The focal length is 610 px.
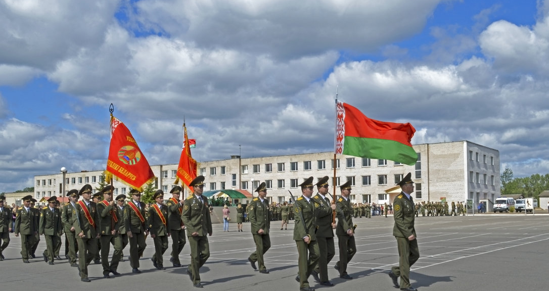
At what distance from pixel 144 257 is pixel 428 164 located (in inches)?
2542

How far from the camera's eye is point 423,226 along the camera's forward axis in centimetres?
3802

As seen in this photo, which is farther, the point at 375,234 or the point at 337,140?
the point at 375,234

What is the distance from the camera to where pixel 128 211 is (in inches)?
562

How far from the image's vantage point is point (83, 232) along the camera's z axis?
12.7 meters

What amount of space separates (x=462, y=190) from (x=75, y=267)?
2625 inches

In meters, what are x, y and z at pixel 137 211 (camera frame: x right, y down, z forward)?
(-3.28, 1.58, 14.53)

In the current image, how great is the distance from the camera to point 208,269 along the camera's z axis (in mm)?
14304

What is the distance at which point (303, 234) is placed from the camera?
1081cm

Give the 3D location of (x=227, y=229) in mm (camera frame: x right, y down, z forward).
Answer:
(-2859, 5096, 36754)

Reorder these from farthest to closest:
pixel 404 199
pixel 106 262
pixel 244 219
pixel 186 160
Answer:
1. pixel 244 219
2. pixel 186 160
3. pixel 106 262
4. pixel 404 199

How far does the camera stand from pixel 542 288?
34.6ft

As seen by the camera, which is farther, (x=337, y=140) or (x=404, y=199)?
(x=337, y=140)

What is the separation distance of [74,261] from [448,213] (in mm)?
61277

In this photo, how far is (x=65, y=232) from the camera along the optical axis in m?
13.9

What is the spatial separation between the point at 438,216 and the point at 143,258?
5062 centimetres

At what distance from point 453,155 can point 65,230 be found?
224 feet

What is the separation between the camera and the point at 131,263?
1397cm

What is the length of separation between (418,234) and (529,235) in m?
4.70

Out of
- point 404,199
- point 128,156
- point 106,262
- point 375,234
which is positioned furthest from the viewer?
point 375,234

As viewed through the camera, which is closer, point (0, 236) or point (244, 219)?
point (0, 236)

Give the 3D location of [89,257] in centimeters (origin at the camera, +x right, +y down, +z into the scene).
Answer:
(-392, 239, 1293)

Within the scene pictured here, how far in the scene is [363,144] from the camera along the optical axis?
47.2 ft
